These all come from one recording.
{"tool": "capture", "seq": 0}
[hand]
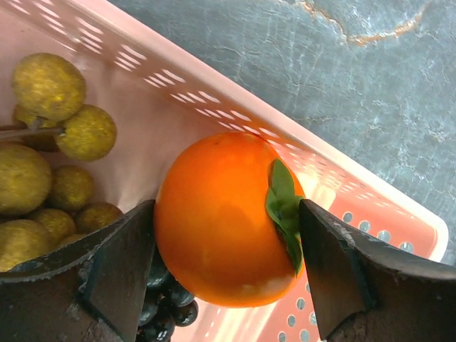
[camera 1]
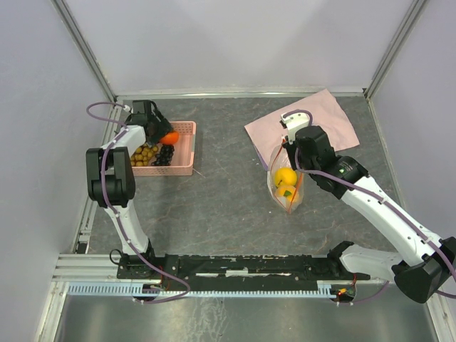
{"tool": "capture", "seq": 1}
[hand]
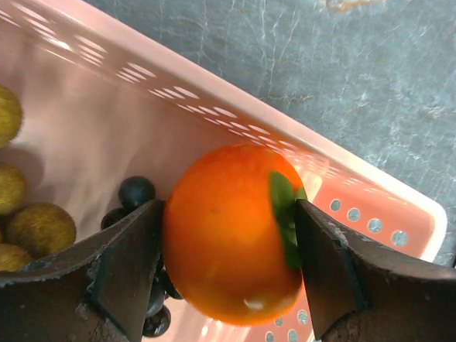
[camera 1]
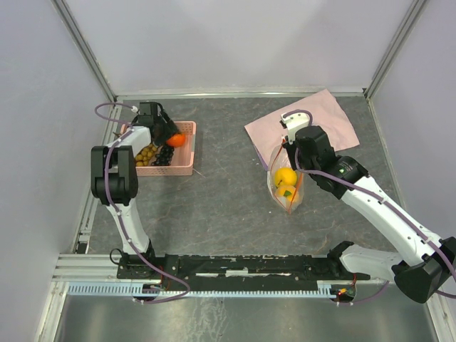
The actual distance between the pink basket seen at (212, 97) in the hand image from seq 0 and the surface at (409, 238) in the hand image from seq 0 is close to 5.8 in.
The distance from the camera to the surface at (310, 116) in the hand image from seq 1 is 7.9 in.
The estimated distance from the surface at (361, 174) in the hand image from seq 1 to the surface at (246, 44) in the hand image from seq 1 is 3.9 in.
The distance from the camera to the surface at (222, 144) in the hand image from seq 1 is 7.1 in.
